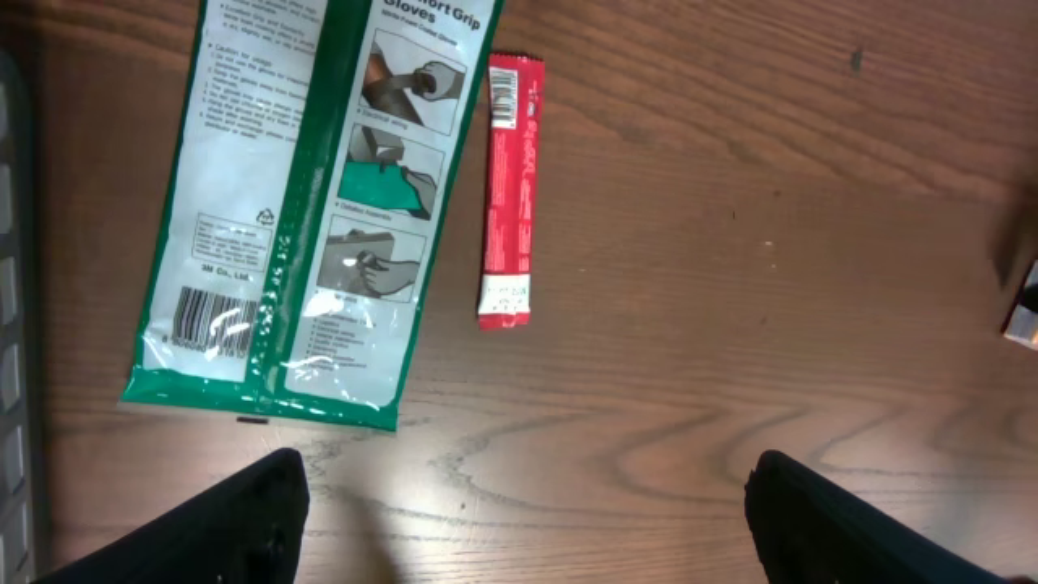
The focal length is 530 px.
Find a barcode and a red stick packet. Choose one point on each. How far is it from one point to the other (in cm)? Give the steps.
Barcode: at (214, 317), depth ≈ 26.5 cm
Red stick packet: at (516, 70), depth ≈ 29.3 cm
Offset in the image plane ≈ 20.4 cm
Depth offset = 29.3 − 26.5 = 2.8 cm
Straight-line distance = √(offset in the image plane² + depth offset²) = √(20.4² + 2.8²) = 20.6 cm
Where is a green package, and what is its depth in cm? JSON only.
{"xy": [330, 103], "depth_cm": 26.0}
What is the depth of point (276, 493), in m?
0.084
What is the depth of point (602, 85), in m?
0.316
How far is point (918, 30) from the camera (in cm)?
37.7
